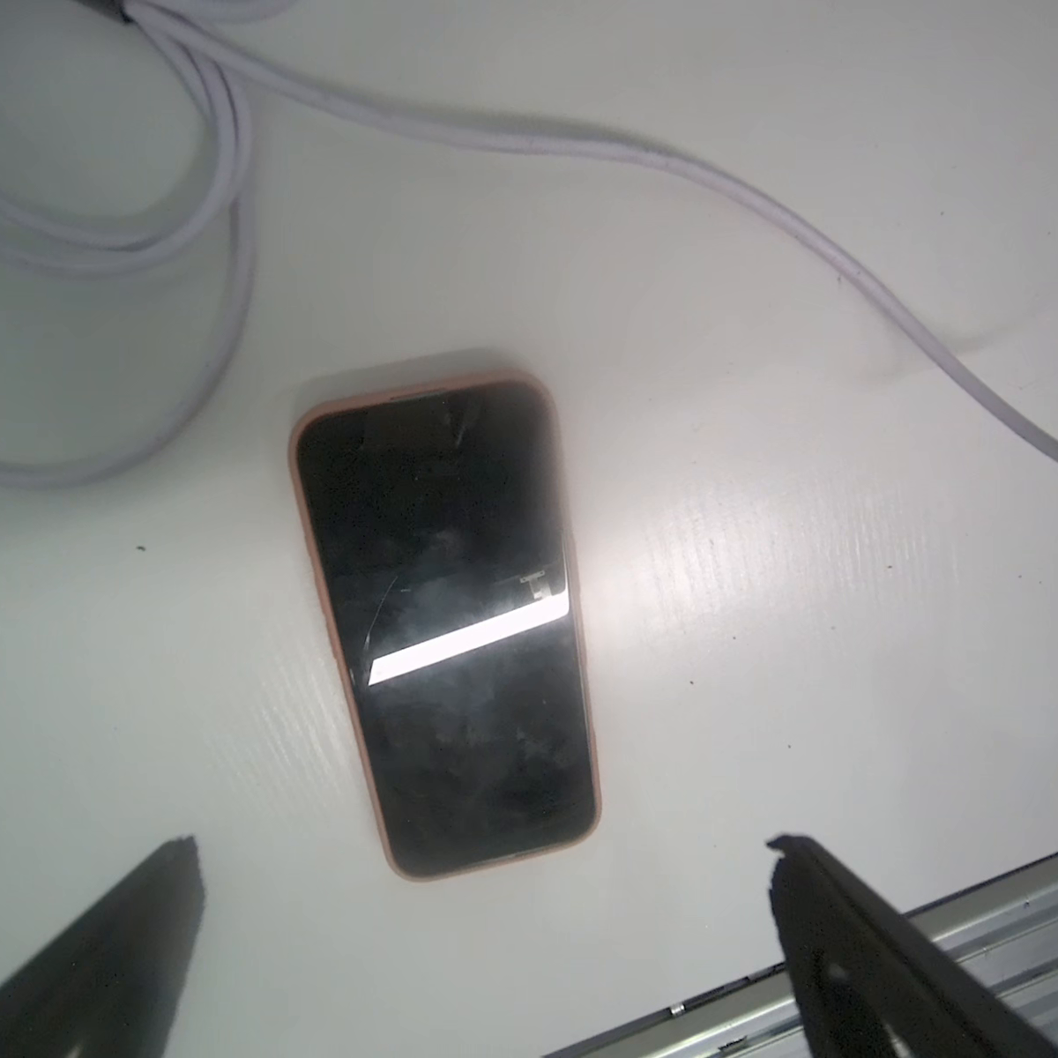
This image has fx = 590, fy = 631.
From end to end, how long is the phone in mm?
147 millimetres
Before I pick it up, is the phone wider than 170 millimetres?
no
